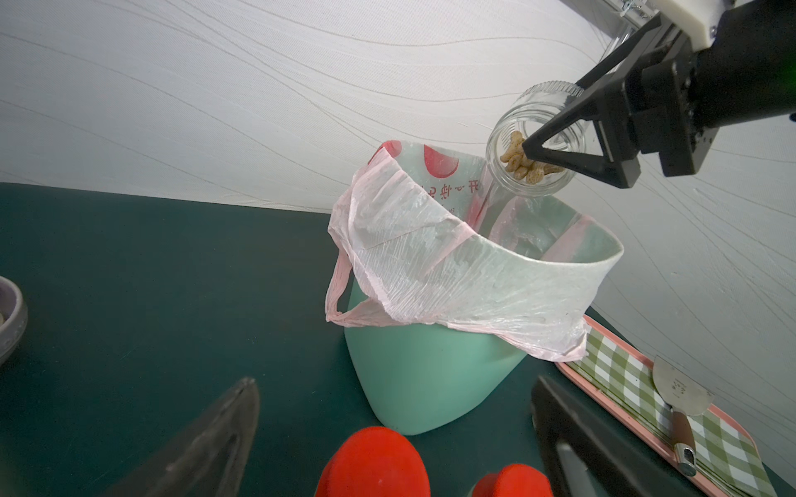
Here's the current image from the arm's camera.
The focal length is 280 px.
Gripper needs to face the lid at <377, 466>. What's the shift across and up/down, in m?

0.010 m left and 0.108 m down

Estimate how far from the lens the lid at <377, 466> is. [m]

0.173 m

